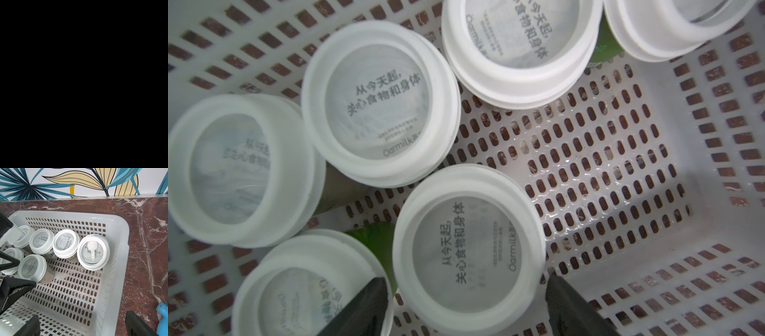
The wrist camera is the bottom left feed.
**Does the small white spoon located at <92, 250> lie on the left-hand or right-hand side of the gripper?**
I'm going with right.

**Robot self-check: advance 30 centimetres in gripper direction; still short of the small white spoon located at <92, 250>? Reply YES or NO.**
NO

